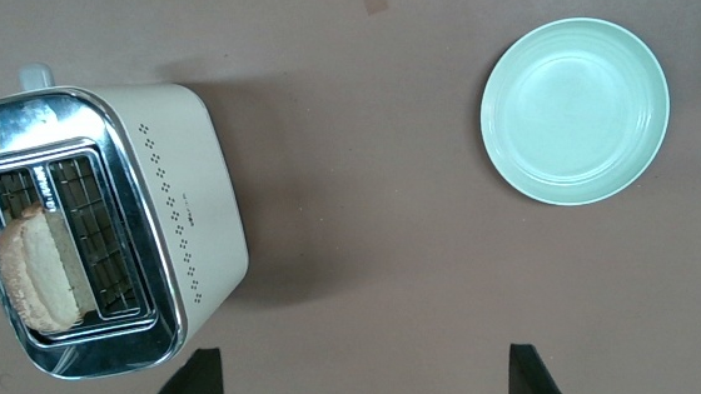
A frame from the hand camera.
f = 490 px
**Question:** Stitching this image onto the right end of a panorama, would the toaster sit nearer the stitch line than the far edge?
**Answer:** yes

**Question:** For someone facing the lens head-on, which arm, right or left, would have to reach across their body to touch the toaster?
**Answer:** left

